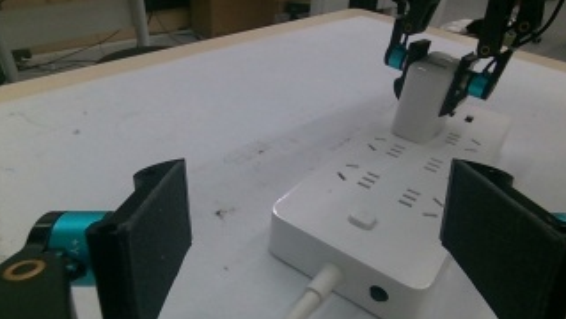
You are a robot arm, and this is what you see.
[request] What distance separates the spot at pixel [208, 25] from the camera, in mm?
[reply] The camera is 2615 mm from the spot at pixel [208, 25].
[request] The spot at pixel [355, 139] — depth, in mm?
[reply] It's roughly 265 mm from the lens.
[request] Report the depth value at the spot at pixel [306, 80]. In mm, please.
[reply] Close to 423 mm.
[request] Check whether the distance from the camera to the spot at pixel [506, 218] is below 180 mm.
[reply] yes
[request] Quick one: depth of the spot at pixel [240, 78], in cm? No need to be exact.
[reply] It's roughly 42 cm from the lens.
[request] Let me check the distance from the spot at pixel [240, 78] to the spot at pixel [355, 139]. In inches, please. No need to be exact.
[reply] Looks like 8 in.
